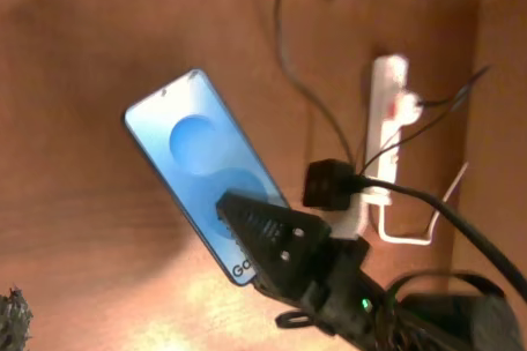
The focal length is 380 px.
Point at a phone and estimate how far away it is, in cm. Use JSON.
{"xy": [183, 127], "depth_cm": 27.7}
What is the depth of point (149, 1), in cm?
35.6
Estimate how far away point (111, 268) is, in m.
0.365
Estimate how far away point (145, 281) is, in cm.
38.9
